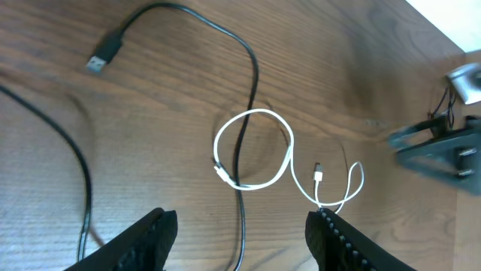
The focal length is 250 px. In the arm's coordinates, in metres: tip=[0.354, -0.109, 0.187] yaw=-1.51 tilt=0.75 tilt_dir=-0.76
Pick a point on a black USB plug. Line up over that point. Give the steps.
Black USB plug: at (109, 45)
Spot straight below the gripper: (136, 171)
Offset right in the image: about -0.030 m
Offset up in the image: about 0.126 m
Image right, in the arm's axes = (cos(yaw), sin(yaw)) = (cos(-1.51), sin(-1.51)) = (0.061, -0.998)
Image up, in the arm's axes = (-sin(yaw), cos(yaw)) = (0.998, 0.061)
Move = offset right * image right + offset up * image up = -0.030 * (0.061, -0.998) + 0.126 * (0.998, 0.061) = (0.124, 0.038) m
Target = tip + move = (0.354, -0.109) + (0.124, 0.038) = (0.478, -0.071) m
Distance to move = sqrt(0.124^2 + 0.038^2) = 0.130 m
Lined up before the move (within 0.02 m)? 0.130 >= 0.02, so no
